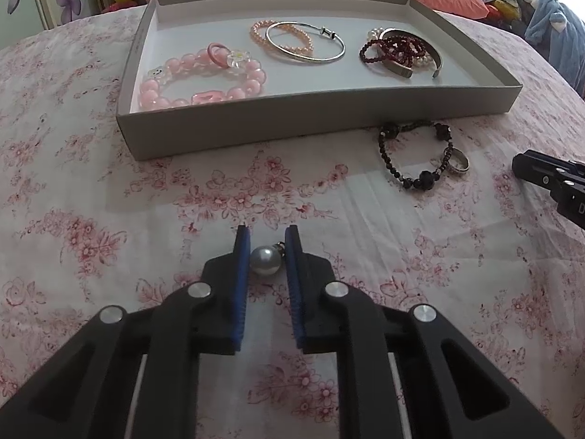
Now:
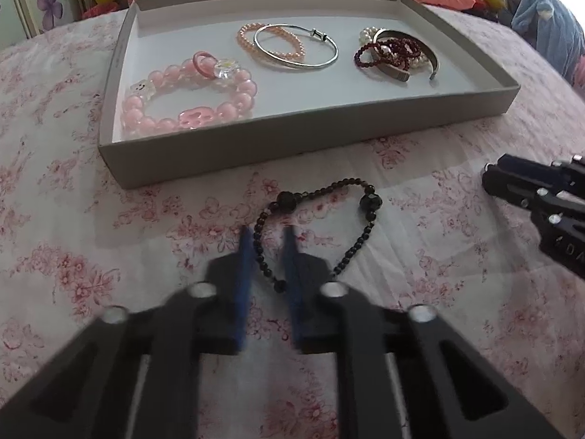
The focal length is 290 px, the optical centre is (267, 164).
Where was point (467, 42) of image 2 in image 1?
[472, 44]
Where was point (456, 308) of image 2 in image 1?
[451, 288]
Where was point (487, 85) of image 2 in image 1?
[488, 82]
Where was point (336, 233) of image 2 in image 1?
[335, 207]
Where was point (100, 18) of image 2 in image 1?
[120, 12]
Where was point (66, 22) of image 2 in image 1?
[86, 16]
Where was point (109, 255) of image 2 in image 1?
[118, 219]
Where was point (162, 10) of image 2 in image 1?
[180, 5]
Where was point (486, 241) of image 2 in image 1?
[484, 228]
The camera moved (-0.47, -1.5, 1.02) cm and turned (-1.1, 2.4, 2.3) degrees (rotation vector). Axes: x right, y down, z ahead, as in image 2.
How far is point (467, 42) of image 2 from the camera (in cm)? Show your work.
In image 1: (472, 44)
Lens distortion: too large to triangulate
Depth ~ 23.2 cm
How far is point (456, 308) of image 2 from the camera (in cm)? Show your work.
In image 1: (451, 288)
Lens distortion: too large to triangulate
Depth ~ 10.7 cm
